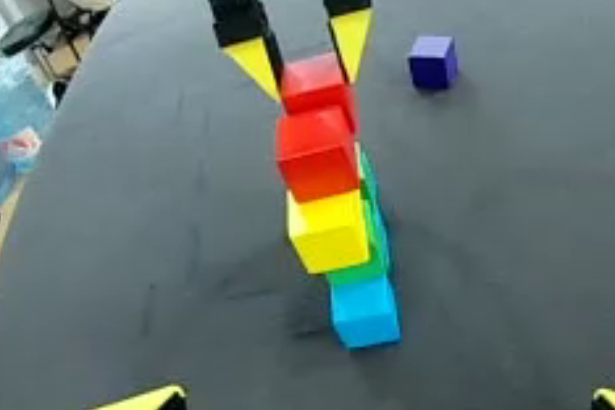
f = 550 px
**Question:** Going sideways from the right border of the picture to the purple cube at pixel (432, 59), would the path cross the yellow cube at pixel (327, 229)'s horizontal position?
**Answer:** No

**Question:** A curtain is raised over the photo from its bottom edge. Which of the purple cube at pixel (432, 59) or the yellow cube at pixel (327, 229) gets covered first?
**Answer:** The yellow cube

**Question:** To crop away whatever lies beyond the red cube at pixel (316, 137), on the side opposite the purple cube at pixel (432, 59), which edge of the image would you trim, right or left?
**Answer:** Left

